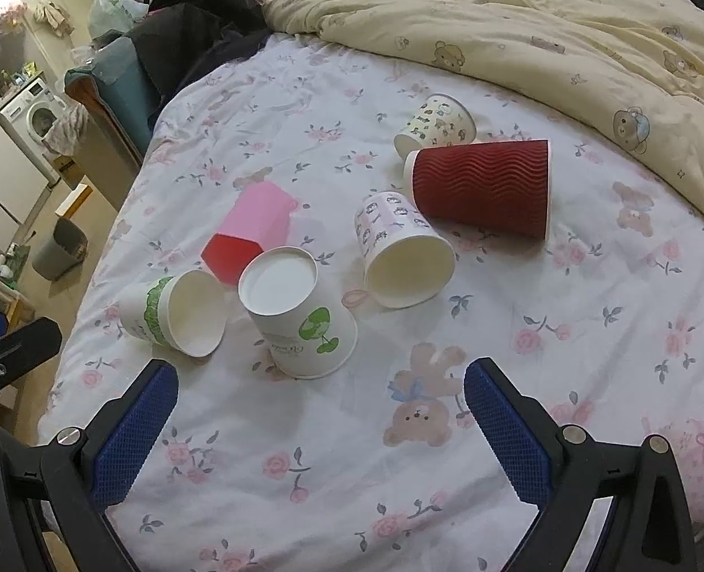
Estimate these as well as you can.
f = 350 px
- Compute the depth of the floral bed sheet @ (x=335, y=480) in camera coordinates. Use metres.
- 0.204 m
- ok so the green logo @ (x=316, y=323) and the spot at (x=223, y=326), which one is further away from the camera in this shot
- The spot at (x=223, y=326)
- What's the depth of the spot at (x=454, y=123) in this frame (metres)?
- 0.318 m
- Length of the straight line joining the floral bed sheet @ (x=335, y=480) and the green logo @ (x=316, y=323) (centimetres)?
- 10.6 cm
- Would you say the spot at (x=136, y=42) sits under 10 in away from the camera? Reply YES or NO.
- NO
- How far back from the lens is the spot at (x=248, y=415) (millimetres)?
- 243 mm
